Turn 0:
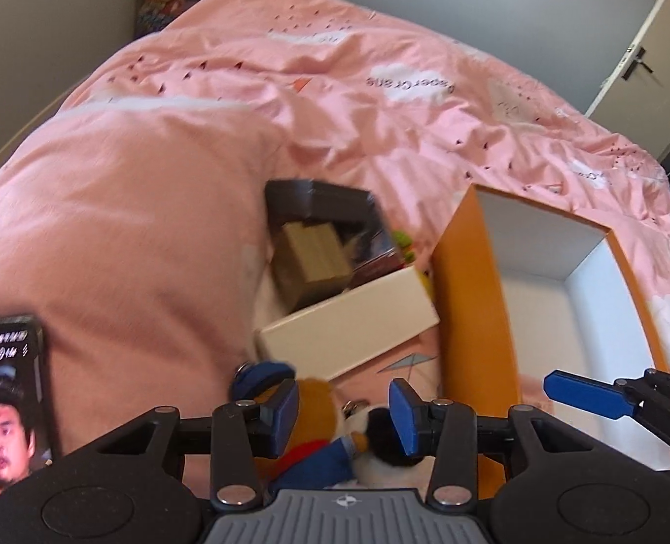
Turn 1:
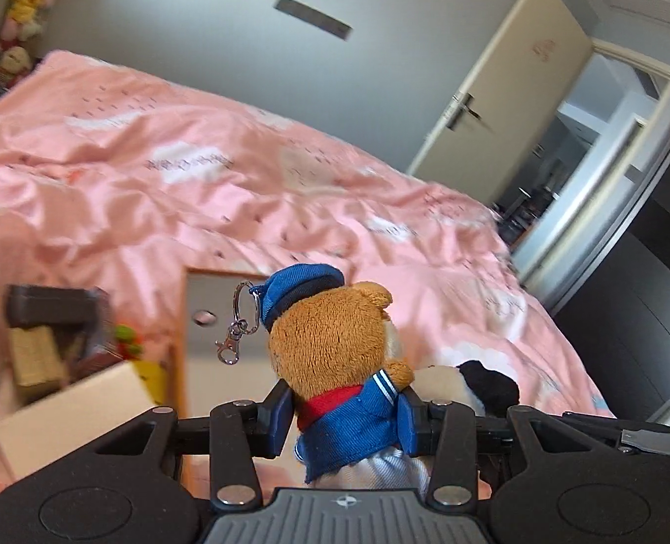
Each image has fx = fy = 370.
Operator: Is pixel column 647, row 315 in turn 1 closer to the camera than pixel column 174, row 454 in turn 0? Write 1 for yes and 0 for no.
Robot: 0
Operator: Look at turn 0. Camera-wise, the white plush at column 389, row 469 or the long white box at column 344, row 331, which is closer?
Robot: the white plush
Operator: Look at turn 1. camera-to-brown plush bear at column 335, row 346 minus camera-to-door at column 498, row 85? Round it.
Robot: roughly -177 centimetres
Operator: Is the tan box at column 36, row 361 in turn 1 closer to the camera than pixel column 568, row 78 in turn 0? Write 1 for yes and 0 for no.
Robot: 1
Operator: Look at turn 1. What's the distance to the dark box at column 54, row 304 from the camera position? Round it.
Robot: roughly 26 centimetres
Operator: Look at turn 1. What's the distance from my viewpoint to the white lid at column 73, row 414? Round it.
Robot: roughly 23 centimetres
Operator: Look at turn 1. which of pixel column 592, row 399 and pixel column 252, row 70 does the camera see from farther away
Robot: pixel column 252, row 70
